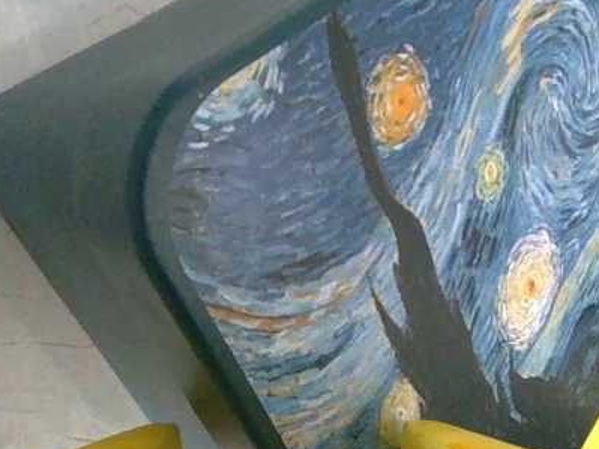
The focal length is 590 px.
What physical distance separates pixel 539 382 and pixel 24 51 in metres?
0.12

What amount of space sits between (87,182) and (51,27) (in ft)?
0.22

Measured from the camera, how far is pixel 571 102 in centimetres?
11.2

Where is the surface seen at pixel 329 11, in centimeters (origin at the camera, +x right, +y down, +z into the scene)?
(0.3, -2.5, 6.9)

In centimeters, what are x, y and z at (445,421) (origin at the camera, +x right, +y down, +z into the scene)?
(2.4, 3.3, 9.9)

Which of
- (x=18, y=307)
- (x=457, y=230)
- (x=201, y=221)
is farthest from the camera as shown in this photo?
(x=18, y=307)

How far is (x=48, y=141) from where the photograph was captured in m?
0.08

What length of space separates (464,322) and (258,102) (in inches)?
2.19

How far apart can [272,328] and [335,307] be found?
0.01 m

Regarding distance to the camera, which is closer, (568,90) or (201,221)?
(201,221)

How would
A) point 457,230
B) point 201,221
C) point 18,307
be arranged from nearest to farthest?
point 201,221
point 457,230
point 18,307

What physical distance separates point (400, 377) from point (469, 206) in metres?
0.03

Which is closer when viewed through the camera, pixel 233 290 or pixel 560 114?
pixel 233 290

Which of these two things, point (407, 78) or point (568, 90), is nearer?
point (407, 78)

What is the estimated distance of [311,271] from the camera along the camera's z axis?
7.3 centimetres

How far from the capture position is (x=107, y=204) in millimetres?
63

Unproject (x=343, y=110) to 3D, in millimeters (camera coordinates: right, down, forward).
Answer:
(5, -14, 73)

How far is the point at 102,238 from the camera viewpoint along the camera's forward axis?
0.227 ft

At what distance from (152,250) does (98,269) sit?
1.01 inches

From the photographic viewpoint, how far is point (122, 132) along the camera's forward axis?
61 mm

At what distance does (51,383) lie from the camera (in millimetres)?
129

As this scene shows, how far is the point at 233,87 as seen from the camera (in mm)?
62

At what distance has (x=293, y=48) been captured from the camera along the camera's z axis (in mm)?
66
